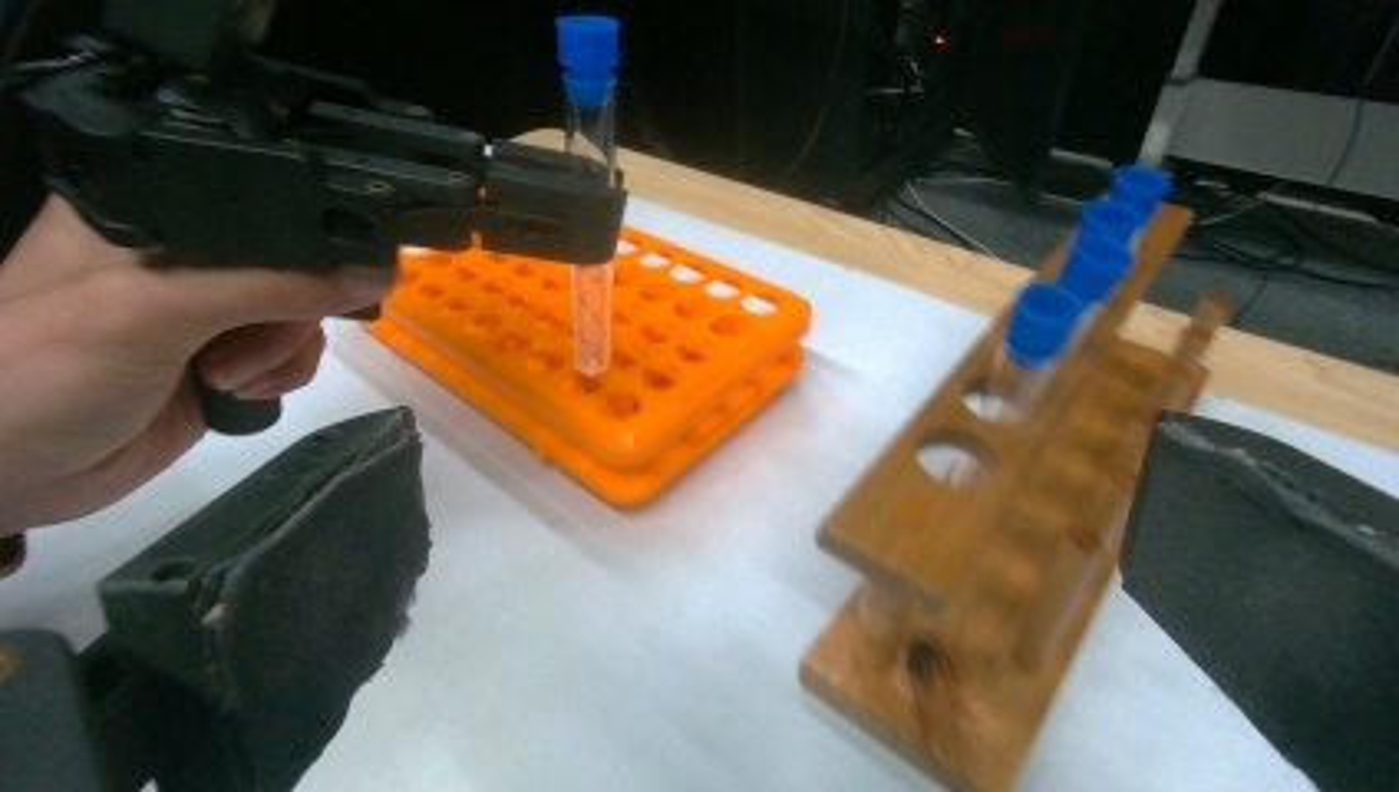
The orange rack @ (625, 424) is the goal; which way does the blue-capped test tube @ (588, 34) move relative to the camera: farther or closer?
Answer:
farther
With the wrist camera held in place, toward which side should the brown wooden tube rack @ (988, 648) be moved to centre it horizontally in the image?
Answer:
left
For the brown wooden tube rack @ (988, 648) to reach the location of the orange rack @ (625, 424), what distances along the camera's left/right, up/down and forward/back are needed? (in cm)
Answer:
left: 12.1 / up: 7.1 / forward: 3.9
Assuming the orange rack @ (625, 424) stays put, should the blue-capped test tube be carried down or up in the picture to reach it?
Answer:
down
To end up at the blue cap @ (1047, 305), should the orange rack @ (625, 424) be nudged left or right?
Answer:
right
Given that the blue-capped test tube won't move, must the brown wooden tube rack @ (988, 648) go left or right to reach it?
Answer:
left
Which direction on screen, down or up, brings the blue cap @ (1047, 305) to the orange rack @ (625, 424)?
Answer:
down
